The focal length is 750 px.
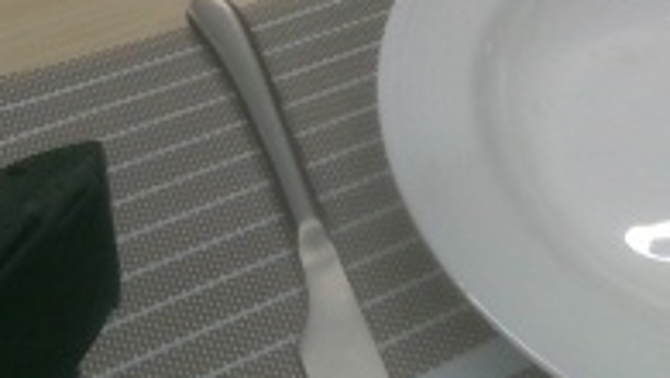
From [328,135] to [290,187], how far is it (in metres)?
0.025

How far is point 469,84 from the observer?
0.226 m

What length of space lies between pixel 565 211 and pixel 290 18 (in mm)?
123

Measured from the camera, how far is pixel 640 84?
0.250 meters

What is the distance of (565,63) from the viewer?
0.827 feet

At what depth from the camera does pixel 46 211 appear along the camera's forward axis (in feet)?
0.253

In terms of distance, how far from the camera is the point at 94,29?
30.4 centimetres

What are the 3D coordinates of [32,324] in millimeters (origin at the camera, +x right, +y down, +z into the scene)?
(-29, 13, 75)

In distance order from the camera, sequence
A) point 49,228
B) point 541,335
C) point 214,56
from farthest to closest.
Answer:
point 214,56 → point 541,335 → point 49,228

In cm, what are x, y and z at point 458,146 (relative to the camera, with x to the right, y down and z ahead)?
(3.6, -1.2, 21.2)

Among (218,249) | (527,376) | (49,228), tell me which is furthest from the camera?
(218,249)

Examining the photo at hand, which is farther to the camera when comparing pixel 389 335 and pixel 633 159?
pixel 633 159

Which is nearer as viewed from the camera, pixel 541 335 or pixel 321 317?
pixel 541 335

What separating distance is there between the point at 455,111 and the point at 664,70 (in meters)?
0.089

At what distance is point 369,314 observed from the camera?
0.219 metres

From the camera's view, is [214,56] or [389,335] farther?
[214,56]

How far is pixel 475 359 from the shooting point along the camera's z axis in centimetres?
21.1

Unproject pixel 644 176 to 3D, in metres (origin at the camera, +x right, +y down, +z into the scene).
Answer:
(0.099, -0.004, 0.234)

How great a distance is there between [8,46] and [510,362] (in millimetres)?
226

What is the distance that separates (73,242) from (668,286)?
182mm

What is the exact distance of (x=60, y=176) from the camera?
0.083 metres

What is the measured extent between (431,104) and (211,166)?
75mm

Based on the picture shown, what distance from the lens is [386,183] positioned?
0.790ft
